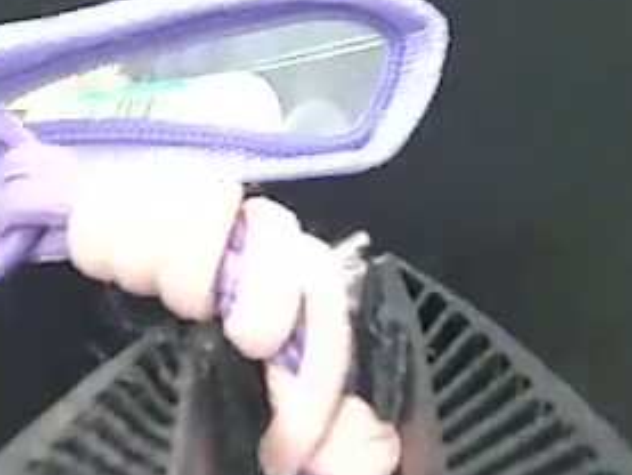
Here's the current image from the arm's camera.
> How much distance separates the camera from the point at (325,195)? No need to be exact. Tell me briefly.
Estimated at 36 centimetres.
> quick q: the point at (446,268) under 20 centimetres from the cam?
no
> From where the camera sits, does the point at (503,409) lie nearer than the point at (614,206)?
yes
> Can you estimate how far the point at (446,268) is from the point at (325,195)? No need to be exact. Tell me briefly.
Somewhere around 5 centimetres.
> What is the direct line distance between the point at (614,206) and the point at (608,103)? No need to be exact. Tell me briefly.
Close to 4 centimetres.
